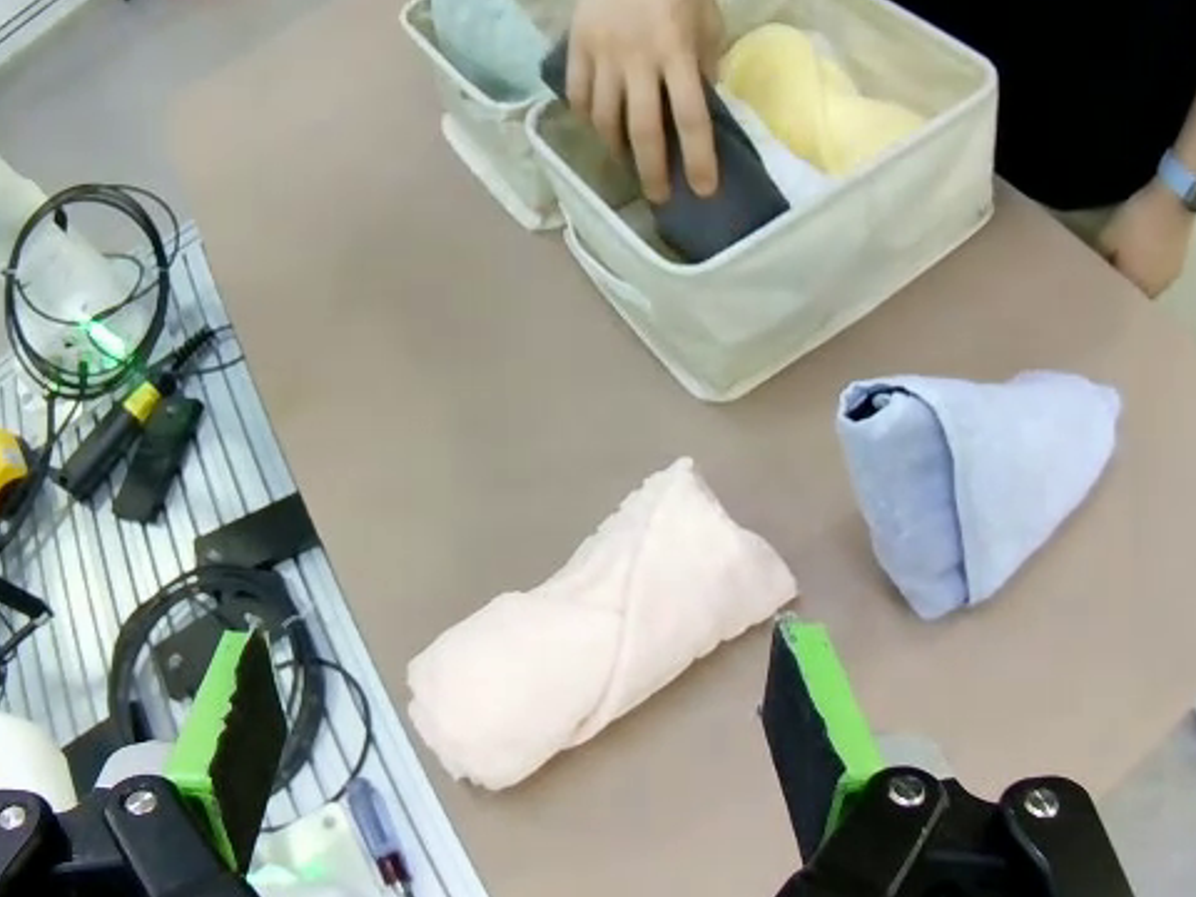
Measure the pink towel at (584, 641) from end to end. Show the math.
True size ≈ 20.8 cm
Opposite edges: (437, 753), (737, 526)
Size in the image = √((737 − 437)² + (753 − 526)²) = 376 px
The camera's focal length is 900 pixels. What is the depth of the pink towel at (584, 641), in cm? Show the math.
Depth = focal length × true size ÷ size in the image = 900 × 20.8 ÷ 376 = 49.8 cm
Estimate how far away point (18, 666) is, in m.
0.856
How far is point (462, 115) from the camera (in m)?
0.781
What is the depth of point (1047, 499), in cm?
44.8
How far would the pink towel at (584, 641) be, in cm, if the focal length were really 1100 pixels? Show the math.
Depth = focal length × true size ÷ size in the image = 1100 × 20.8 ÷ 376 = 60.9 cm
